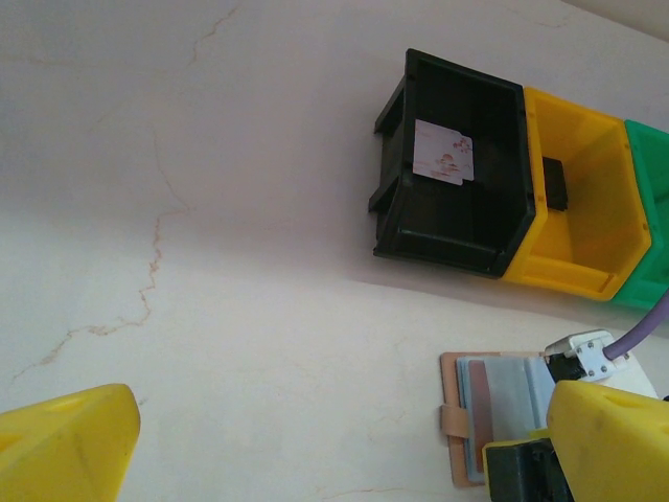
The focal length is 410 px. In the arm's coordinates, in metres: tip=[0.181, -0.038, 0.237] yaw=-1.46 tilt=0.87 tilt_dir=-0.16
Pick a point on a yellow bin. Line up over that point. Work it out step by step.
Yellow bin: pixel (581, 250)
Where the gripper would land: (249, 411)
Gap right in the image ~ 0.326 m
Gap up in the image ~ 0.151 m
Image right, in the arm's axes = (cos(yaw), sin(yaw)) = (cos(-1.46), sin(-1.46)) = (0.111, -0.994)
Image up, in the arm's axes = (-sin(yaw), cos(yaw)) = (0.994, 0.111)
Move = gap right * image right + gap up * image up = 0.326 * (0.111, -0.994) + 0.151 * (0.994, 0.111) = (0.186, -0.307) m
Goal = tip + move = (0.181, -0.038) + (0.186, -0.307) = (0.367, -0.345) m
Length of the move = sqrt(0.186**2 + (-0.307)**2) = 0.359 m
Lined up before moving (within 0.02 m)? 0.359 >= 0.02, so no
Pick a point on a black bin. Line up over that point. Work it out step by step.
Black bin: pixel (470, 225)
Where the gripper would land: (249, 411)
Gap right in the image ~ 0.203 m
Gap up in the image ~ 0.169 m
Image right, in the arm's axes = (cos(yaw), sin(yaw)) = (cos(-1.46), sin(-1.46)) = (0.111, -0.994)
Image up, in the arm's axes = (-sin(yaw), cos(yaw)) = (0.994, 0.111)
Move = gap right * image right + gap up * image up = 0.203 * (0.111, -0.994) + 0.169 * (0.994, 0.111) = (0.191, -0.183) m
Goal = tip + move = (0.181, -0.038) + (0.191, -0.183) = (0.372, -0.221) m
Length of the move = sqrt(0.191**2 + (-0.183)**2) = 0.265 m
Lined up before moving (within 0.02 m)? 0.265 >= 0.02, so no
